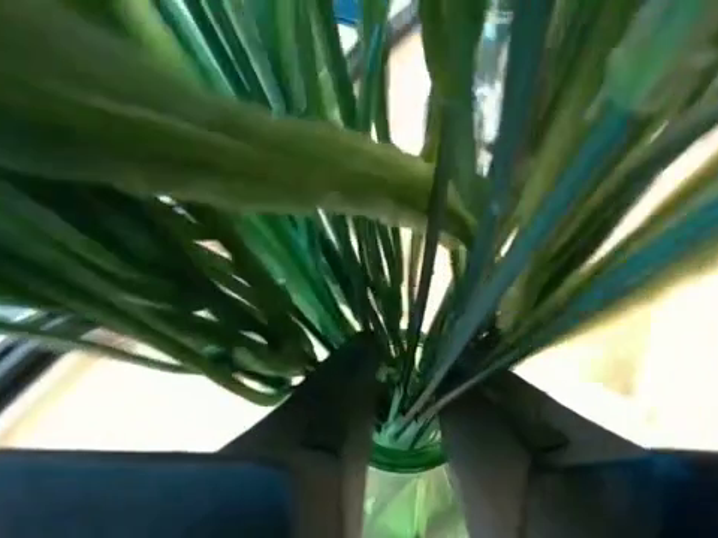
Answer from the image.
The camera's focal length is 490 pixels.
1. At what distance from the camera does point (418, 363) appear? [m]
0.096 metres.
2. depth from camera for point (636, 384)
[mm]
240 millimetres.
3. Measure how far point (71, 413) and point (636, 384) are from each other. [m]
0.285 metres.
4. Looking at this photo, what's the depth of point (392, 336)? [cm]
10.0 centimetres.
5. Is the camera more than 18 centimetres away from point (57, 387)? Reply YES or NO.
YES.
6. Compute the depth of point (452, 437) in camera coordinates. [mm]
87 millimetres.
